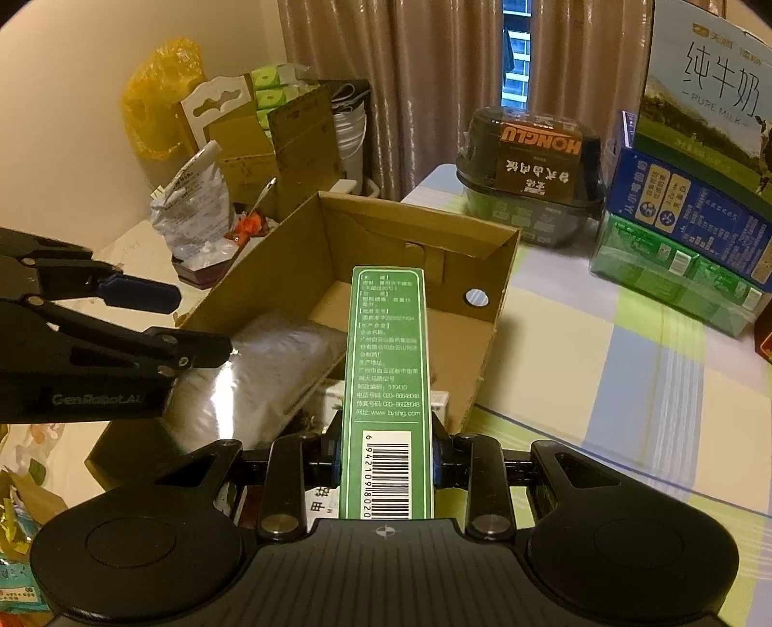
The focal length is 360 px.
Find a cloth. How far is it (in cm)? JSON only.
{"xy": [593, 366], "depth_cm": 34.6}
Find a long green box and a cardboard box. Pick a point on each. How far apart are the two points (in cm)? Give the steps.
Long green box: at (387, 482), depth ≈ 9.7 cm
Cardboard box: at (650, 192), depth ≈ 31.2 cm
Gap across the image ≈ 37.0 cm
Depth gap = 31.2 − 9.7 = 21.5 cm
Total distance = √(gap across the image² + depth gap²) = √(37.0² + 21.5²) = 42.8 cm
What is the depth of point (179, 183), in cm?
81.1
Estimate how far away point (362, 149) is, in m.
1.42
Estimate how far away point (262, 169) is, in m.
0.95
